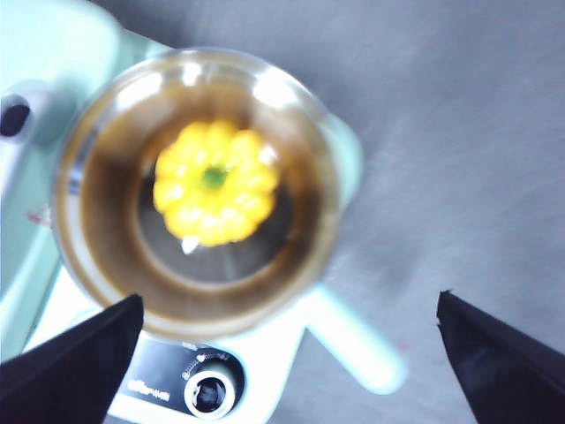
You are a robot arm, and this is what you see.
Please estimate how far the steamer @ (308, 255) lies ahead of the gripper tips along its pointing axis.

Roughly 9.9 centimeters.

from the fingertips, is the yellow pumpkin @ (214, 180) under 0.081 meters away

No.

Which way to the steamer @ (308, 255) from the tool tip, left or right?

Right.

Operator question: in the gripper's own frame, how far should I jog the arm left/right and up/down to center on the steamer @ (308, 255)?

1.0 centimeters to the right / 3.4 centimeters down.

